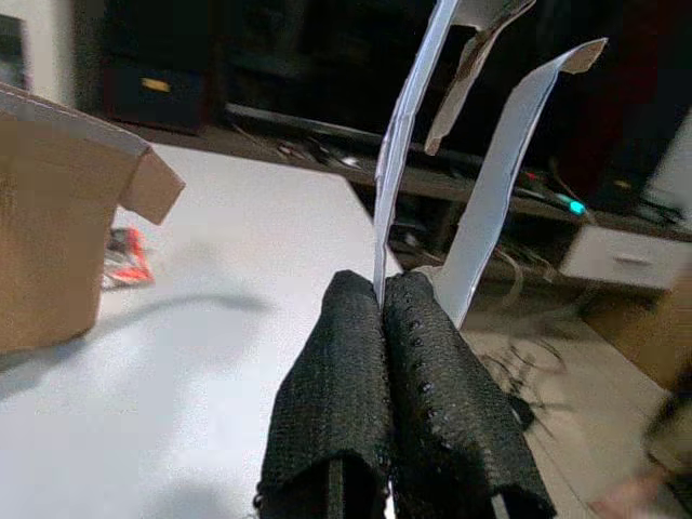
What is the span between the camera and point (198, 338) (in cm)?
33.4

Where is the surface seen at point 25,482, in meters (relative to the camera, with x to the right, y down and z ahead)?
(-0.160, 0.111, 0.215)

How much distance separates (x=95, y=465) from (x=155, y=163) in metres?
0.176

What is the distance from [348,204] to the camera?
70.6 cm

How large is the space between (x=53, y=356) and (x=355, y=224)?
41.8 centimetres

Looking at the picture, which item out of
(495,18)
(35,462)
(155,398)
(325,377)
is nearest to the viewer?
(325,377)

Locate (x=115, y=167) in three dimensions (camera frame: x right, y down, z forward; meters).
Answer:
(-0.142, -0.054, 0.261)

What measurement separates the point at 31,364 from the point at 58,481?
93mm

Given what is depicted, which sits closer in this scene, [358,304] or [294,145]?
[358,304]

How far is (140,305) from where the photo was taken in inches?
13.91

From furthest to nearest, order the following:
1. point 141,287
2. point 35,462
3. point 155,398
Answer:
point 141,287
point 155,398
point 35,462

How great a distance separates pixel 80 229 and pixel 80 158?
0.140ft

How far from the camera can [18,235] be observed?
9.48 inches

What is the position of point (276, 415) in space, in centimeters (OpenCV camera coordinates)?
(-1.0, 2.2, 6.1)

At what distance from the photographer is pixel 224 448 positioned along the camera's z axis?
253 millimetres

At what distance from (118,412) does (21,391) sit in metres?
0.059

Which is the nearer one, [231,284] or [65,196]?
[65,196]

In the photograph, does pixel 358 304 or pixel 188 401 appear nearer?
pixel 358 304

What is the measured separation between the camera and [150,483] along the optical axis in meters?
0.226

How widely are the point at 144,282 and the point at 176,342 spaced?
0.088 meters

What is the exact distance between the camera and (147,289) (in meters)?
0.374

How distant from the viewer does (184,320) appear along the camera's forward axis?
350 millimetres

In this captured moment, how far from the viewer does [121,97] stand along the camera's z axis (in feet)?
3.441
